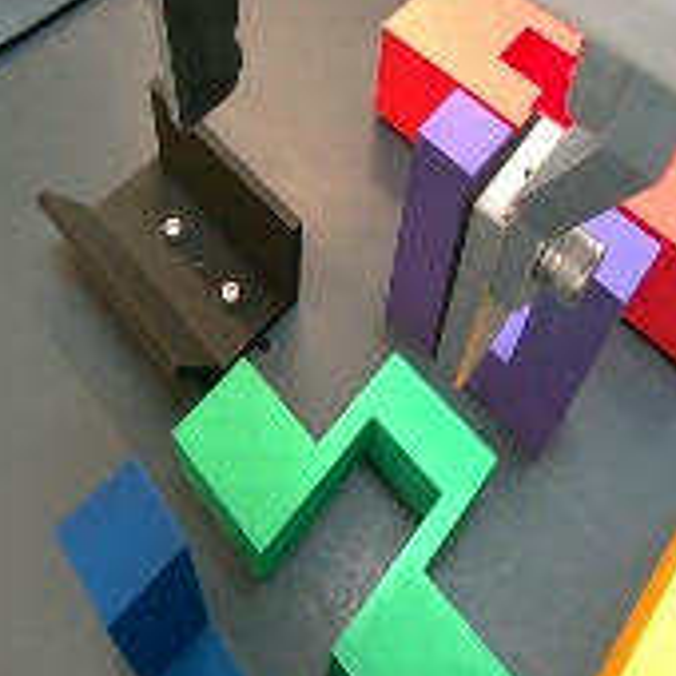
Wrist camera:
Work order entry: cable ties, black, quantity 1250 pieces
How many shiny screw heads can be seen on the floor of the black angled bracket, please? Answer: There are two shiny screw heads on it.
Work out how far the green block located at column 260, row 463 is from the camera's viewpoint. Give it in cm. Format: JSON Answer: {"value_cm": 27.4}
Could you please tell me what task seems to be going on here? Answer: A robot seems to be handling or sorting colourful shaped blocks on a grey surface.
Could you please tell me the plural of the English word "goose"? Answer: Geese
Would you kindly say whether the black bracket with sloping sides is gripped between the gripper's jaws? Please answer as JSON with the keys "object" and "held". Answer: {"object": "black bracket", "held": false}
Which is the closer of the two, the surface at column 542, row 304 or the surface at column 554, row 451? Format: JSON Answer: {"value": "surface at column 542, row 304"}
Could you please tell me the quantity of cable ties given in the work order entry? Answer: 1250 pieces
Estimate the distance between the camera and the fixture located at column 188, row 244. Give it in cm. Format: JSON Answer: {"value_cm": 35.4}
